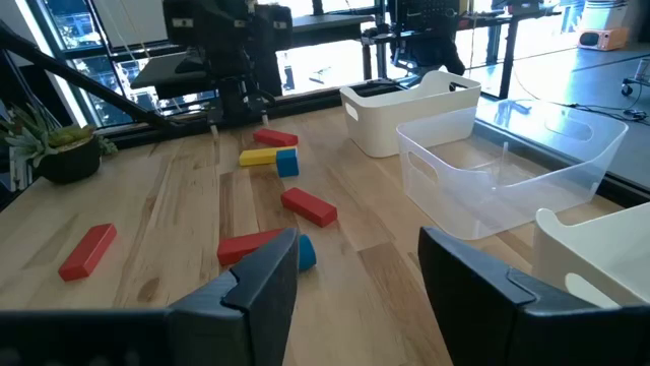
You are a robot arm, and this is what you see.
### Which way could the red bar block @ (x=82, y=260) slide in the image and risk hitting the yellow block @ (x=258, y=157), right or left?
Right

### In the horizontal range covered by the blue block @ (x=287, y=156) and the red bar block @ (x=82, y=260), is the blue block @ (x=287, y=156) at the left or right end?
Right

